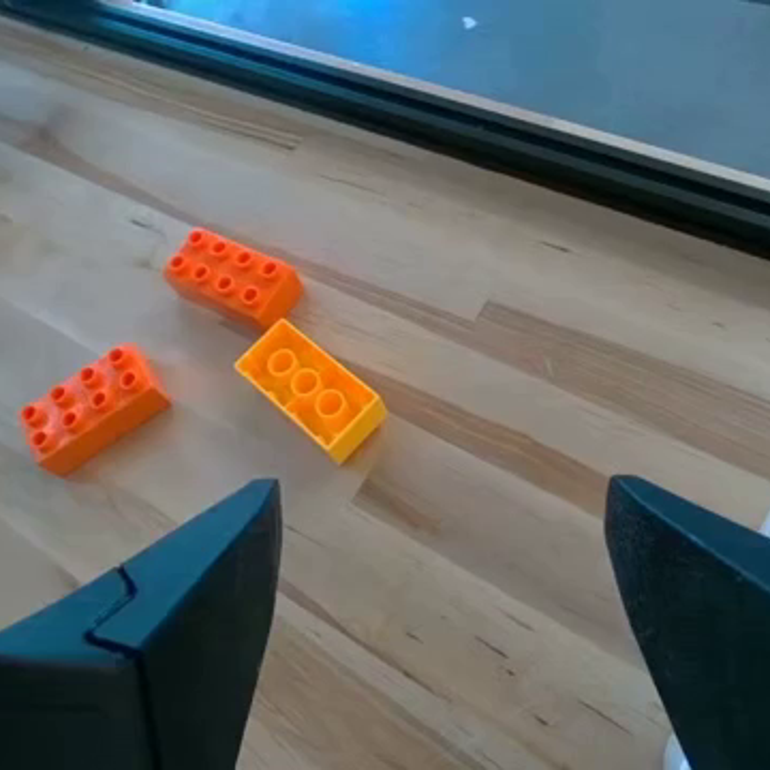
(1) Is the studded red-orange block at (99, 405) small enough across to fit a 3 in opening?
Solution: Yes.
